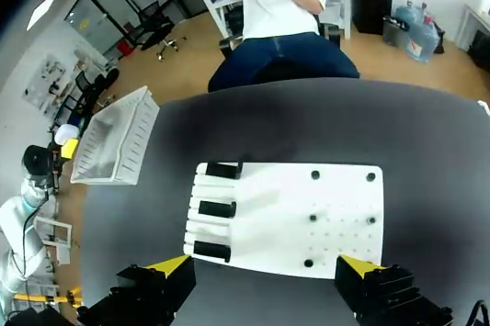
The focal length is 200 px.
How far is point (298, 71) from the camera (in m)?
0.698
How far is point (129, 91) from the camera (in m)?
1.987
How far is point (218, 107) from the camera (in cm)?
36.3
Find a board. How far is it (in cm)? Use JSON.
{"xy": [282, 216], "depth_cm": 26.8}
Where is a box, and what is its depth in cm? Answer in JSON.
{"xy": [118, 138], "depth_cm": 45.0}
